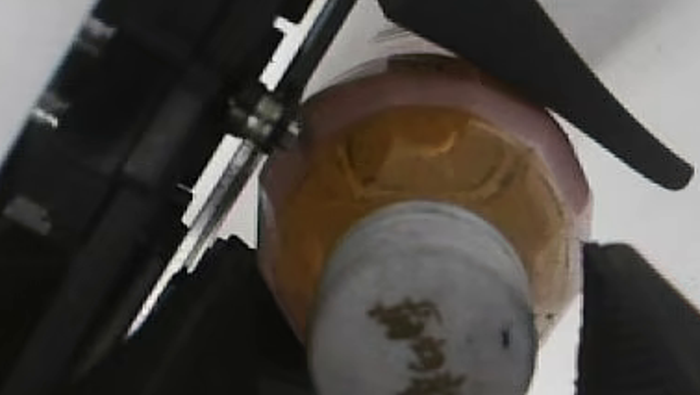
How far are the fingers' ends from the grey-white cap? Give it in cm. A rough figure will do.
1 cm.
